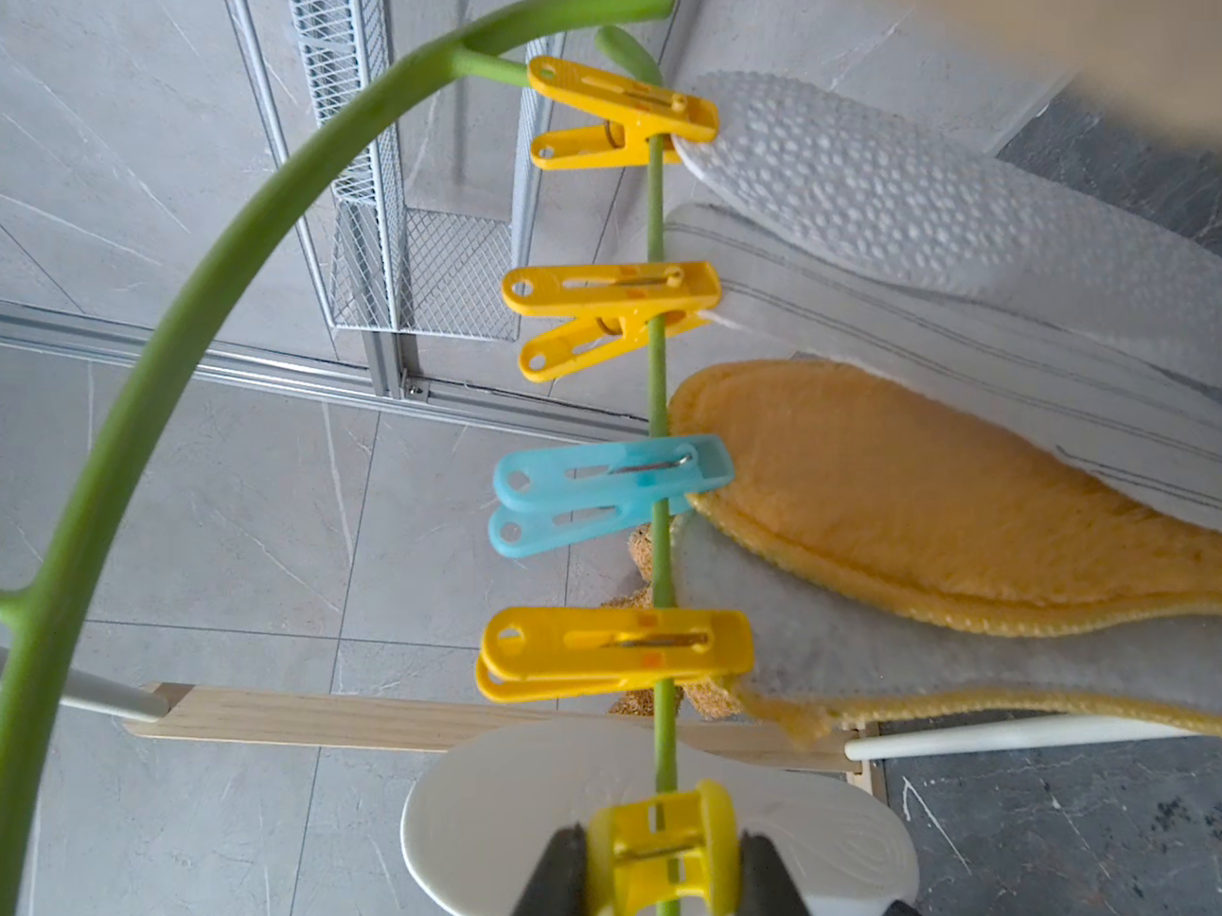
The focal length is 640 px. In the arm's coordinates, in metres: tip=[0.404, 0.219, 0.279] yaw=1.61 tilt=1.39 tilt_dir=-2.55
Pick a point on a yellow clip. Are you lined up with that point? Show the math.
Yellow clip: at (659, 858)
Going straight down, the gripper lands at: (673, 861)
Offset right in the picture ≈ -0.003 m
Offset up in the picture ≈ 0.001 m
Picture right, in the arm's axes = (cos(yaw), sin(yaw)) = (cos(1.61), sin(1.61)) = (-0.039, 0.999)
Picture up, in the arm's axes = (-sin(yaw), cos(yaw)) = (-0.999, -0.039)
Move = offset right · picture right + offset up · picture up = -0.003 · (-0.039, 0.999) + 0.001 · (-0.999, -0.039) = (-0.001, -0.003) m
Target = tip + move = (0.404, 0.219) + (-0.001, -0.003) = (0.403, 0.216) m
Length of the move = √((-0.001)² + (-0.003)²) = 0.003 m
Lined up (within 0.02 m)? 0.003 < 0.02, so yes
